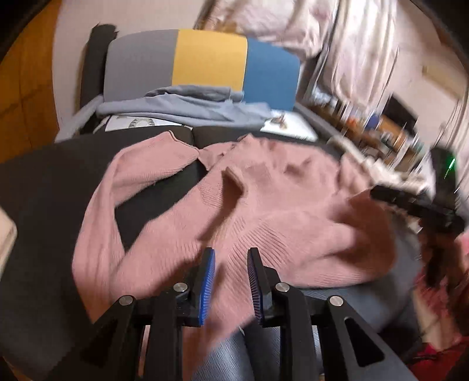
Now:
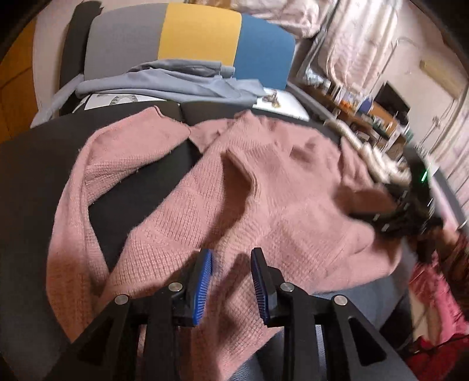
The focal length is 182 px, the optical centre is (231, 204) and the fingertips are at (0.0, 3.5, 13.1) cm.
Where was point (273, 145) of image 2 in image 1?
[268, 163]
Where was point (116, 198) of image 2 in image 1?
[136, 204]
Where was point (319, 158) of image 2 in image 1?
[311, 173]
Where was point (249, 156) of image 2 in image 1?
[244, 173]
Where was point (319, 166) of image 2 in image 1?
[310, 180]
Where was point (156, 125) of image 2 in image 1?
[170, 147]
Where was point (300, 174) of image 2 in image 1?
[291, 187]
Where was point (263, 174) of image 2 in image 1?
[255, 187]
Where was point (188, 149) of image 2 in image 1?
[197, 167]
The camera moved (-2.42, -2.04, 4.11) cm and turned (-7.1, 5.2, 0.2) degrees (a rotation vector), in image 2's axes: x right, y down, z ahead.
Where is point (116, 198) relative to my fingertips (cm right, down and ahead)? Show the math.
Match in image 1: (136, 204)
Lens distortion: large, but it has little effect on this depth
Corrected for the turn = (136, 204) rotated by (7.1, -5.2, -0.2) degrees = (113, 181)
Parallax in y = 181 − 198 = -17 px
Pixels from centre = 181 − 204 = -23 px
Depth = (focal length × move down − pixels from centre × move ahead) / parallax = (182 × (-2.04) − (-23) × 4.11) / (-17) = (-371.28 − (-94.53)) / (-17) = -276.75 / (-17) = 16.3 cm
Right of the camera ≈ -12.0 cm
Down from the camera ≈ -0.6 cm
From the fingertips = (right, down, depth) − fingertips = (-12.0, -0.6, 16.3) − (0.0, 3.5, 13.1) = (-12.0, -4.1, 3.2) cm
Between the fingers? no
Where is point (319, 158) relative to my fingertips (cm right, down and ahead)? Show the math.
Match in image 1: (311, 173)
Lens distortion: too large to triangulate
Estimated depth ≈ 25.4 cm
Right of the camera ≈ 13.8 cm
Down from the camera ≈ -7.1 cm
From the fingertips = (right, down, depth) − fingertips = (13.8, -7.1, 25.4) − (0.0, 3.5, 13.1) = (13.8, -10.6, 12.3) cm
Between the fingers? no
